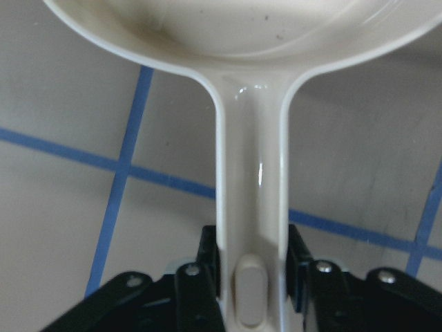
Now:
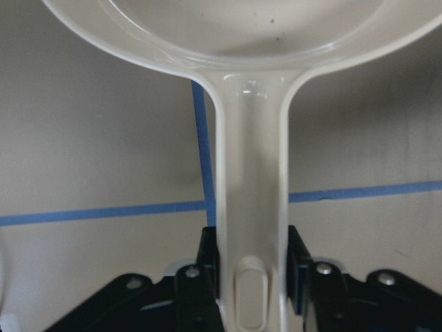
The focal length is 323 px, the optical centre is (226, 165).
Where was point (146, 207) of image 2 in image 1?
[49, 145]
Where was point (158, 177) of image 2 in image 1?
[78, 114]
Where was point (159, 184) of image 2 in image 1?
[75, 123]
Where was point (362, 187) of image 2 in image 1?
[305, 215]
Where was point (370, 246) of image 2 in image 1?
hidden
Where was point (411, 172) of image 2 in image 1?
[367, 217]
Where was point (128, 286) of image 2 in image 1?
on the gripper
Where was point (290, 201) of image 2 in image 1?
hidden
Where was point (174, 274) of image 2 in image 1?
on the gripper
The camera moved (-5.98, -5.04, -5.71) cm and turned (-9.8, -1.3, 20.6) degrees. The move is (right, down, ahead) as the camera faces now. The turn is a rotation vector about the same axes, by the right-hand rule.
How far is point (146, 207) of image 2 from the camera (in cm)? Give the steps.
Match in image 1: (49, 145)
Lens distortion: small
Corrected for the turn = (49, 145) rotated by (9.8, 1.3, -20.6) degrees = (51, 153)
Parallax in x = 51 − 146 = -95 px
Pixels from centre = 51 − 226 = -175 px
Depth = (focal length × move right − pixels from centre × move ahead) / parallax = (323 × (-5.98) − (-175) × (-5.71)) / (-95) = (-1931.54 − 999.25) / (-95) = -2930.79 / (-95) = 30.9 cm
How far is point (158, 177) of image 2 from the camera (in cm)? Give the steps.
Match in image 1: (78, 114)
Lens distortion: small
Corrected for the turn = (78, 114) rotated by (9.8, 1.3, -20.6) degrees = (64, 114)
Parallax in x = 64 − 158 = -94 px
Pixels from centre = 64 − 226 = -162 px
Depth = (focal length × move right − pixels from centre × move ahead) / parallax = (323 × (-5.98) − (-162) × (-5.71)) / (-94) = (-1931.54 − 925.02) / (-94) = -2856.56 / (-94) = 30.4 cm
